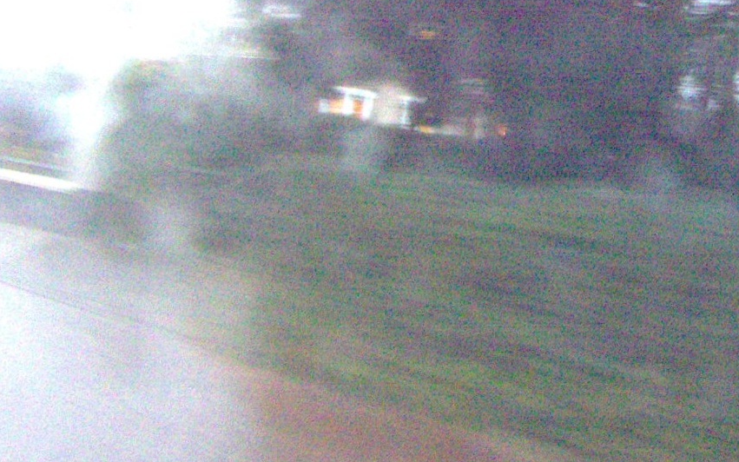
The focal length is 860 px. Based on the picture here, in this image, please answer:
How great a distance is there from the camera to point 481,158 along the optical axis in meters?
5.61

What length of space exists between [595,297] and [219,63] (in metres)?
11.1

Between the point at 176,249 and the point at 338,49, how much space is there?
139 inches

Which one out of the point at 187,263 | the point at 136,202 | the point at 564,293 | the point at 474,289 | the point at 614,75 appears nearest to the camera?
the point at 564,293

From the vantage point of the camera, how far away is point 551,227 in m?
4.16

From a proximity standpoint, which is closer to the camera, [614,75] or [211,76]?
[614,75]

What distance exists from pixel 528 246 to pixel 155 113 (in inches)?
314

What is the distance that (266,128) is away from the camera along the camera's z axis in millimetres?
12690

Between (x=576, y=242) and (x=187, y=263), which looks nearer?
(x=576, y=242)

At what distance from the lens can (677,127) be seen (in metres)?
4.87

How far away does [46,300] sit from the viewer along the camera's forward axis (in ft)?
24.6

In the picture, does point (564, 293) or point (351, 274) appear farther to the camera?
point (351, 274)

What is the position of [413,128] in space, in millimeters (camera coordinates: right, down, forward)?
(556, -1210, 10609)

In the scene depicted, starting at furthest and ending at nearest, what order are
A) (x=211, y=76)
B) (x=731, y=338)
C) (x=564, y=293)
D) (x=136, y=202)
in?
(x=211, y=76) → (x=136, y=202) → (x=564, y=293) → (x=731, y=338)

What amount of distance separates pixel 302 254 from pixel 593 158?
6.01 feet

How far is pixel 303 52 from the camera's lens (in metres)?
8.89

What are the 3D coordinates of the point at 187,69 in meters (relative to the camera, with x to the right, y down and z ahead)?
(-2.70, -2.39, 13.96)

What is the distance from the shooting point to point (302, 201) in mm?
5363

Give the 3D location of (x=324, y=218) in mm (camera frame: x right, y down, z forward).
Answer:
(-249, -75, 5298)

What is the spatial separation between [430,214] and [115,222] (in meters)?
7.27

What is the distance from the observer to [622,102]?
196 inches

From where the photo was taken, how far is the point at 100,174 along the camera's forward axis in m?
11.0

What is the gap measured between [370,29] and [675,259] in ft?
19.4
